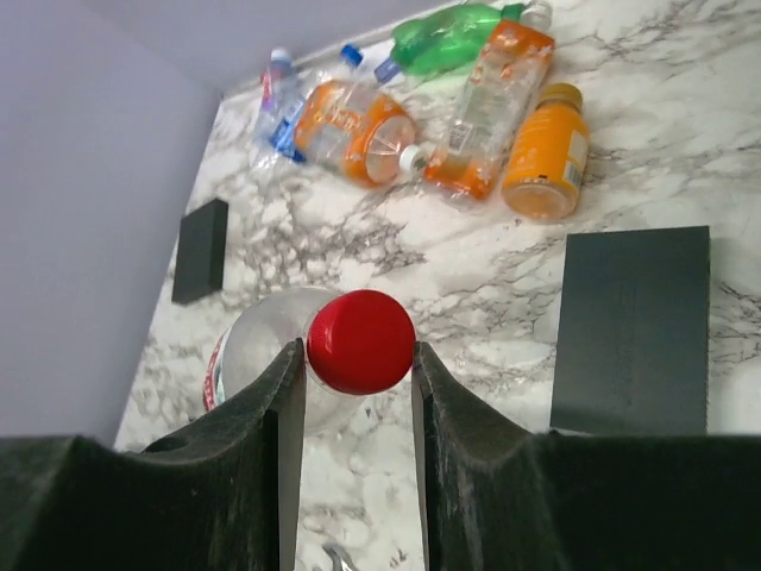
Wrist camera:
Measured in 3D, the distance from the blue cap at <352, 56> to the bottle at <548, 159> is 36.6cm.
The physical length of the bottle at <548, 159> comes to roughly 12.4cm.
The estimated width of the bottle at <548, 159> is 6.0cm.
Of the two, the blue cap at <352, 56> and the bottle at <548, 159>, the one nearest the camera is the bottle.
